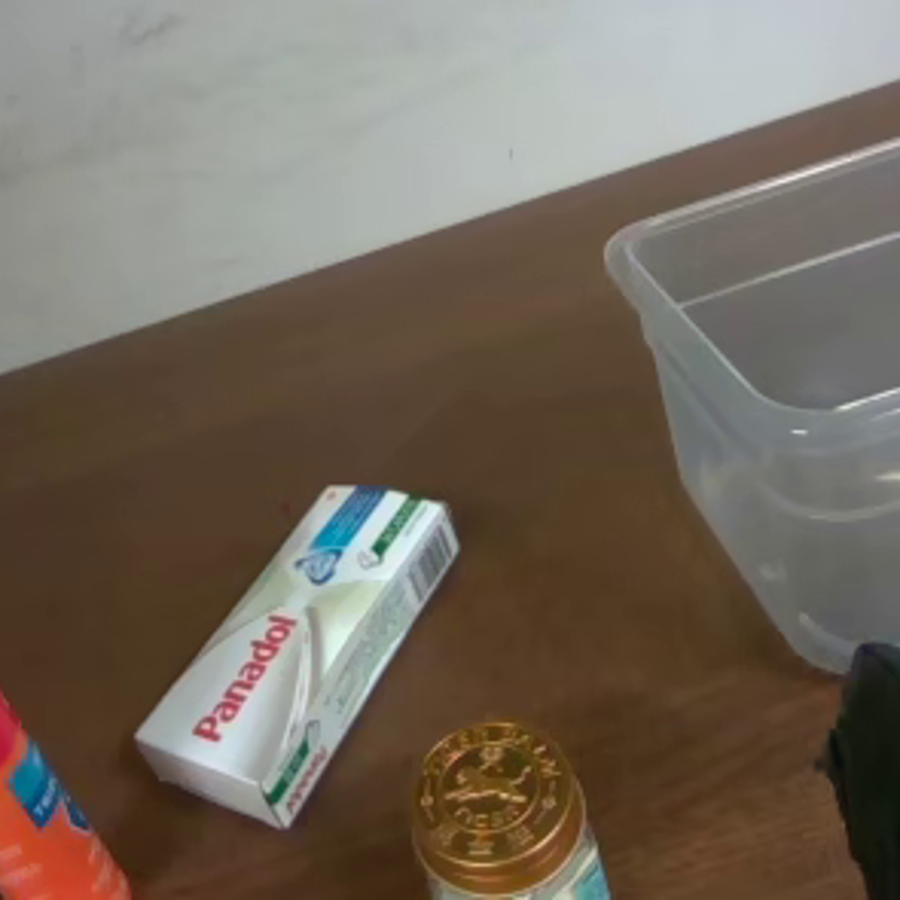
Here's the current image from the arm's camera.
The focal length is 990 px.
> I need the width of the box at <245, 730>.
I'd estimate 5.2 cm.
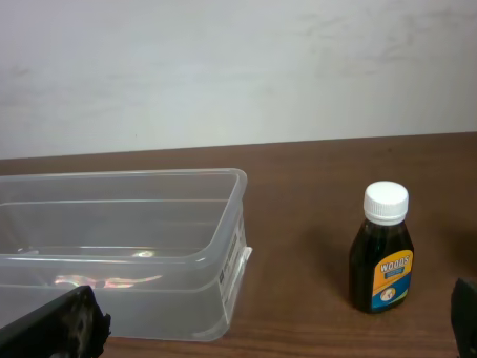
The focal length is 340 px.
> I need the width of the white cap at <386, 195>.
I'd estimate 2.9 cm.
